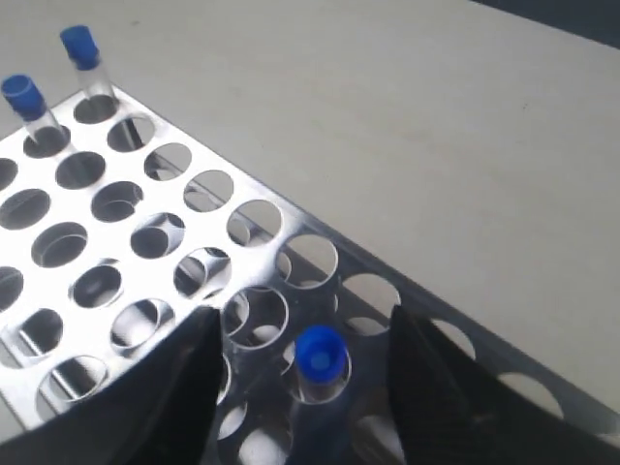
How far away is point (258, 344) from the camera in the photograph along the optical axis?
154mm

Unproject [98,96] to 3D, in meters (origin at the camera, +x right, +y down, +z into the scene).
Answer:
(-0.097, -0.054, 0.223)

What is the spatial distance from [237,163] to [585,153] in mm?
221

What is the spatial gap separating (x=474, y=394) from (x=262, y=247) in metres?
0.10

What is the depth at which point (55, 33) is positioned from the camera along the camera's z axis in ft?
1.41

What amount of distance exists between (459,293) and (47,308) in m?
0.19

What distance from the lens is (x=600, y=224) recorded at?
10.56 inches

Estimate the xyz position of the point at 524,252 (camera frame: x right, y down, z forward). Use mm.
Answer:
(117, 21, 261)

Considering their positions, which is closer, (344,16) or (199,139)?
(199,139)

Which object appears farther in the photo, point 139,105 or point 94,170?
point 139,105

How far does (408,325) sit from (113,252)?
0.393 feet

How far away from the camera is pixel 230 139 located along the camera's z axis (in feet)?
1.09

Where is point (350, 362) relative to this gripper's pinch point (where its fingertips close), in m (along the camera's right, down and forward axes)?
(0.013, 0.013, 0.024)

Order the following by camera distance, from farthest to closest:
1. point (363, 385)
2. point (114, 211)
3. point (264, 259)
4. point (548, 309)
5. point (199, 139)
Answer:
point (199, 139) → point (548, 309) → point (114, 211) → point (264, 259) → point (363, 385)

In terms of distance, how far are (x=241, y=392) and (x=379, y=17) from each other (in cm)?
35.5

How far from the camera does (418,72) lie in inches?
14.23

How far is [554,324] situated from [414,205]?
9.6 centimetres

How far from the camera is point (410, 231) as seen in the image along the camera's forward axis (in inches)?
10.83

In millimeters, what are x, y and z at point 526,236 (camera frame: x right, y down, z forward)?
(121, 13, 267)

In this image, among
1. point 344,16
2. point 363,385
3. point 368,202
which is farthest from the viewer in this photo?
point 344,16

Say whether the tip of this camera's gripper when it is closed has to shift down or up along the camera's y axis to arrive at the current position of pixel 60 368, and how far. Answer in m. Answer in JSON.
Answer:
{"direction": "down", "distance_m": 0.020}

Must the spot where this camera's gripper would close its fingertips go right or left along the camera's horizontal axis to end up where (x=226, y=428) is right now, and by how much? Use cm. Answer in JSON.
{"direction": "left", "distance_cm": 2.3}

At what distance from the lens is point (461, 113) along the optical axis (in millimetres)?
331

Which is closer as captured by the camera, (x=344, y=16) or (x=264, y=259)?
(x=264, y=259)

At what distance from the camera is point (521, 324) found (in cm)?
23.7

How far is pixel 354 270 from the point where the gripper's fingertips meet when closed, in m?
0.05

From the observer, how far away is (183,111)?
1.158 ft
